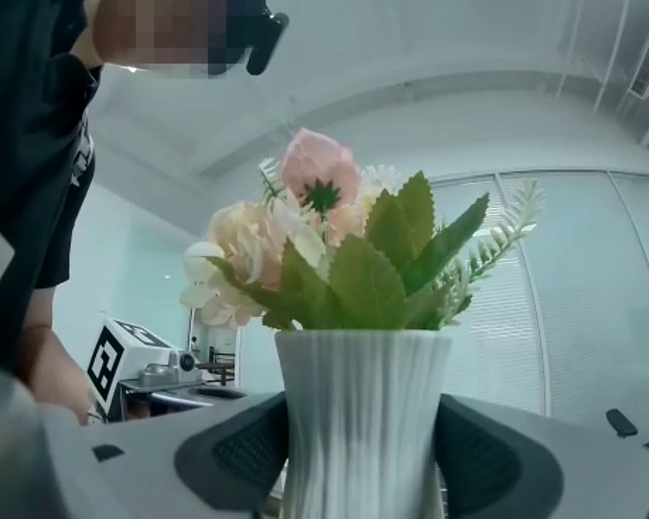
depth to the white ribbed vase (meters): 0.06
